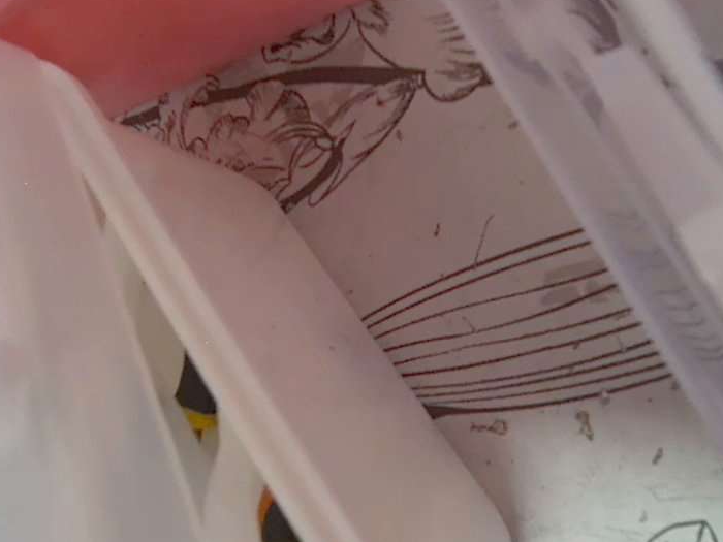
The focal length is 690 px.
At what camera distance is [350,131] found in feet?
0.651

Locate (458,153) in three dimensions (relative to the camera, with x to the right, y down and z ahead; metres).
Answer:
(0.024, -0.026, 0.178)

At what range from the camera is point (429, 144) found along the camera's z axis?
0.602 ft

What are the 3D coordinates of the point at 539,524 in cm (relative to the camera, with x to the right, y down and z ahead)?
(4.2, 5.6, 15.5)

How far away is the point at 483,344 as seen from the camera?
16.8 cm

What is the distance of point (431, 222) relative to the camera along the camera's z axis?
180 millimetres

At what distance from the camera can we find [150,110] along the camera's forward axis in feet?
0.806

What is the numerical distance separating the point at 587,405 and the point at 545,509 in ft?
0.082

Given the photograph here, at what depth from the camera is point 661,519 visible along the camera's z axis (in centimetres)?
14.0

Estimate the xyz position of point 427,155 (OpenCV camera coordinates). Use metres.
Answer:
(0.017, -0.026, 0.184)

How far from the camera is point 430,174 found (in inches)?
7.18

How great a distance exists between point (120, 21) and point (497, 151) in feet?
0.334

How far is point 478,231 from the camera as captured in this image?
6.79 inches

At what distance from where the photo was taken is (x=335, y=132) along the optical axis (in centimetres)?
20.1
